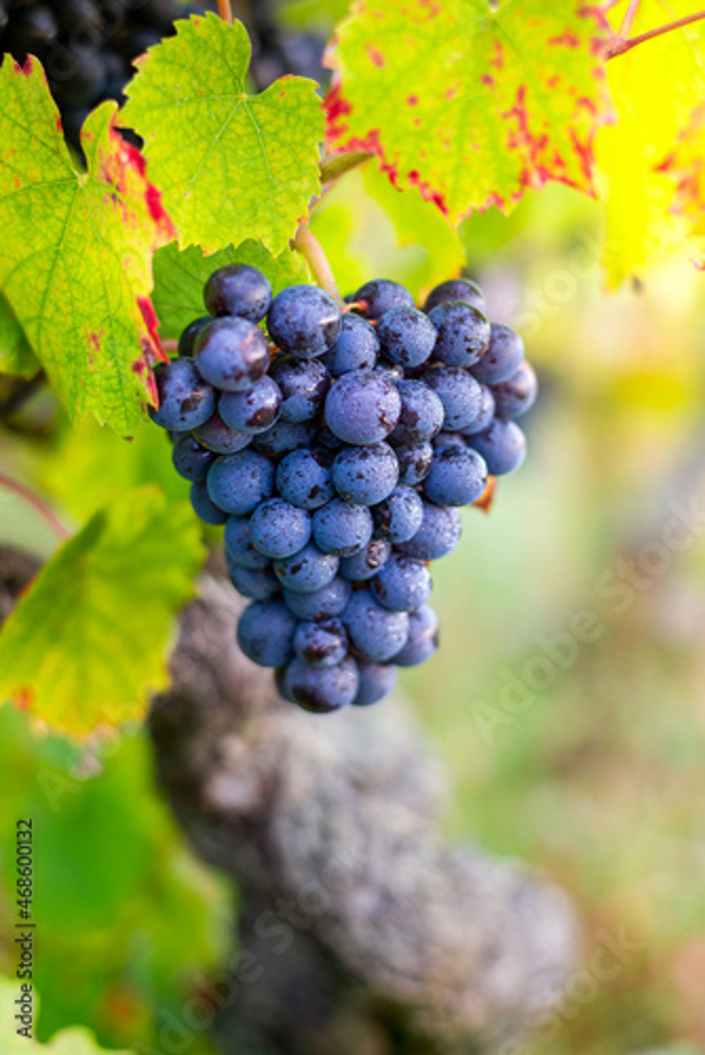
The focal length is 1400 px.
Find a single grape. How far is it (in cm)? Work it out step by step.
Position in the image: (231, 353)
Edge pixels: (203, 328), (258, 378)
Apparent size = √((258 - 203)² + (378 - 328)²) = 74 px
True size ≈ 1.5 cm
Depth = focal length × true size / apparent size = 1400 × 1.5 / 74 = 28.4 cm
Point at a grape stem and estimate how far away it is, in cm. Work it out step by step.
Position in the image: (317, 260)
Edge pixels: (298, 228), (340, 307)
Apparent size = √((340 - 298)² + (307 - 228)²) = 89 px
True size ≈ 2.0 cm
Depth = focal length × true size / apparent size = 1400 × 2.0 / 89 = 31.5 cm
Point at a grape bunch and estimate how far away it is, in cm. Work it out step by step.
Position in the image: (338, 463)
Edge pixels: (321, 712), (364, 285)
Apparent size = √((364 - 321)² + (712 - 285)²) = 429 px
True size ≈ 9.5 cm
Depth = focal length × true size / apparent size = 1400 × 9.5 / 429 = 31.0 cm
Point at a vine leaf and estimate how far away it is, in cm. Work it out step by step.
Position in the image: (224, 138)
Edge pixels: (176, 24), (281, 247)
Apparent size = √((281 - 176)² + (247 - 24)²) = 246 px
True size ≈ 5.3 cm
Depth = focal length × true size / apparent size = 1400 × 5.3 / 246 = 30.2 cm
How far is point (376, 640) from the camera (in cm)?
32.8
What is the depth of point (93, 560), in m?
0.387
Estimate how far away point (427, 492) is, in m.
0.322
